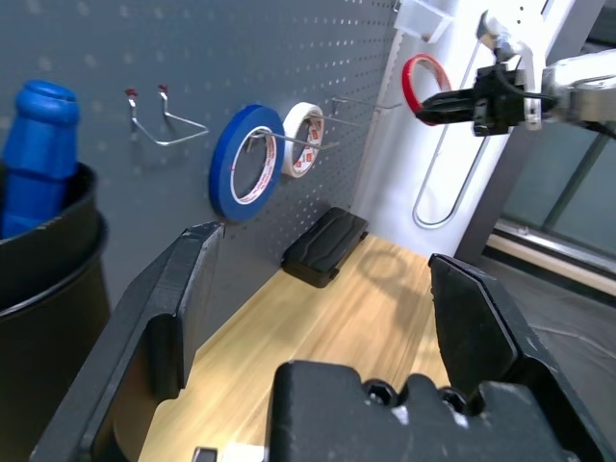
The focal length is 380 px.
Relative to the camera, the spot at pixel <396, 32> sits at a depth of 26.0 in.
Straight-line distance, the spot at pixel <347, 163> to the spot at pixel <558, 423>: 26.1 in.
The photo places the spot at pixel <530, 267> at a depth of 71.8 in.
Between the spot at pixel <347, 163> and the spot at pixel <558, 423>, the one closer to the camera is the spot at pixel <558, 423>.
